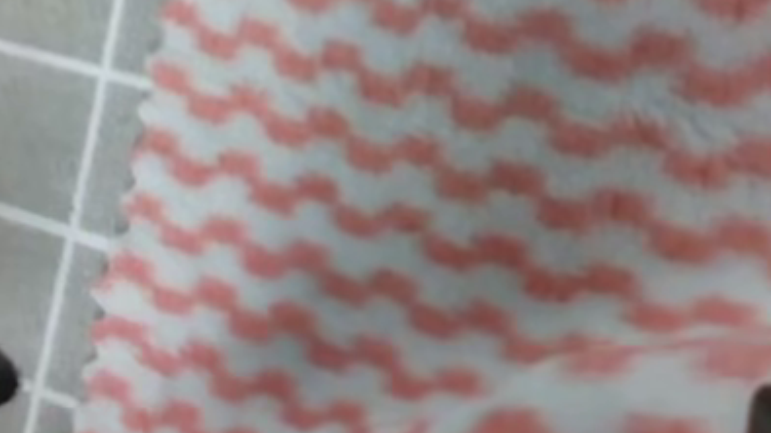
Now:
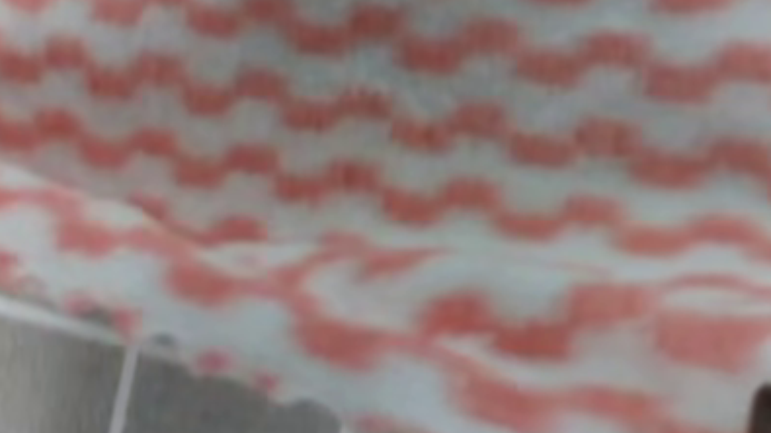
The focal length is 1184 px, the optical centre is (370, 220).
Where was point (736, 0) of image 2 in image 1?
out of view
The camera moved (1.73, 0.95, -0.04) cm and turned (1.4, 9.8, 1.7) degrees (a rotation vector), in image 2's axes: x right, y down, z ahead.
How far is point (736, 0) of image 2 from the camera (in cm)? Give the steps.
Match in image 1: out of view, so can't triangulate
Depth by eye ≈ 16.9 cm
